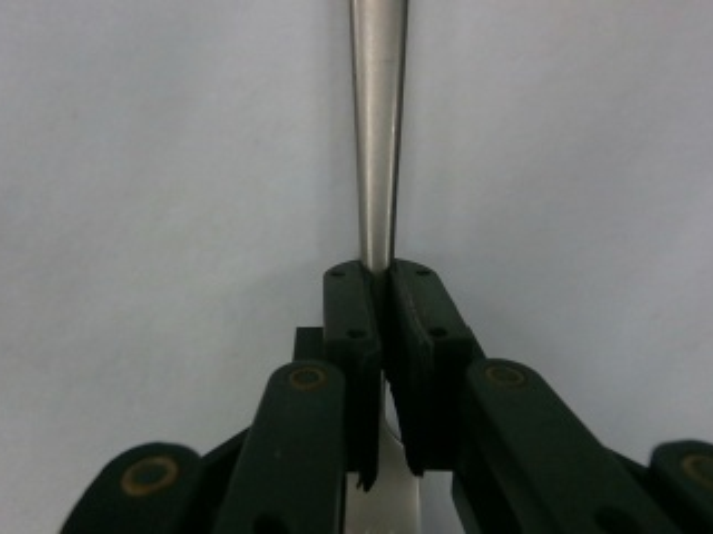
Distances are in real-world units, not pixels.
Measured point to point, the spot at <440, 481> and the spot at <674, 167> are 90 millimeters apart.
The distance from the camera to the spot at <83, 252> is 106 millimeters.
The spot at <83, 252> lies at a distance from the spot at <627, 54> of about 130 millimeters.
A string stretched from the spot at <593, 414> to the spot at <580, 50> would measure 87 millimeters.
